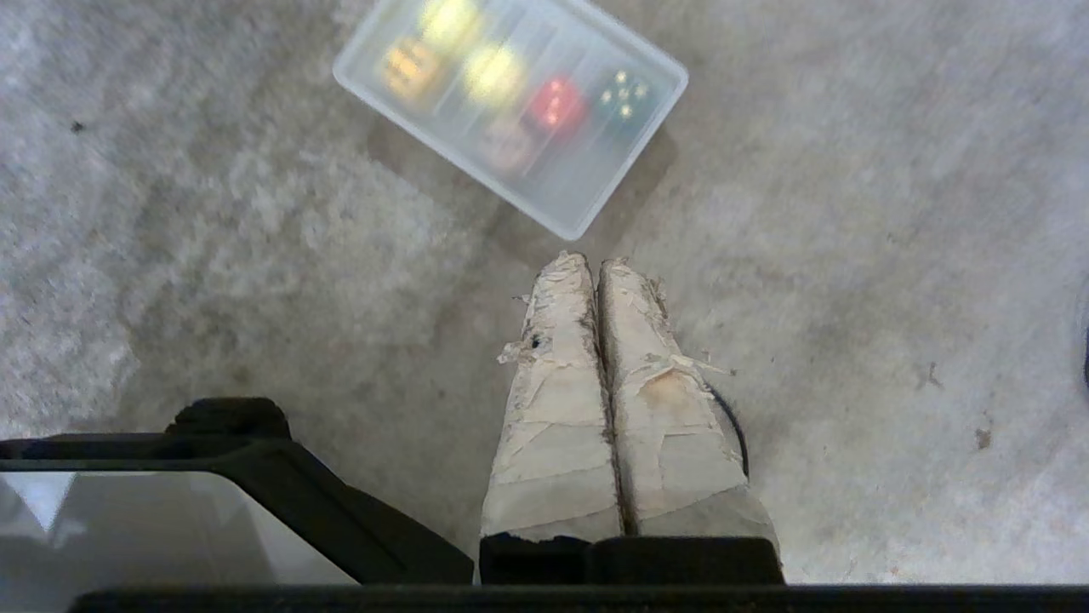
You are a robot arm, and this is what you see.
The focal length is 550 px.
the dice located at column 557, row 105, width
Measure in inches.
~1.9 in

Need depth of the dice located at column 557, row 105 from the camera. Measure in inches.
~19.5 in

